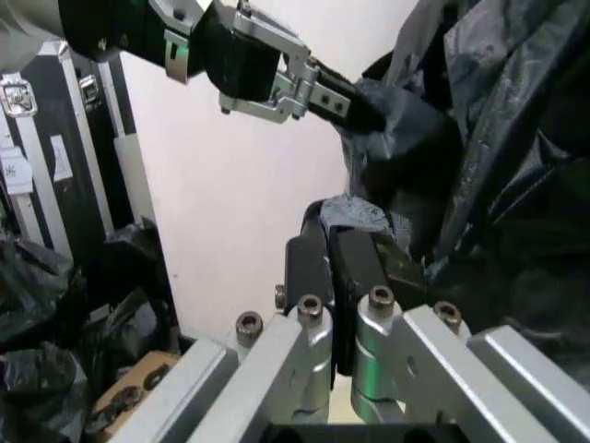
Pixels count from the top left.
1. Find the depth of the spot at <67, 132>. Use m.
The depth is 0.97 m.
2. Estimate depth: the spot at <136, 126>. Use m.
Its depth is about 0.73 m.
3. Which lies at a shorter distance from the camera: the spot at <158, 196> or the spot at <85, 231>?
the spot at <158, 196>
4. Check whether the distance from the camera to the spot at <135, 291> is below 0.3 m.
no
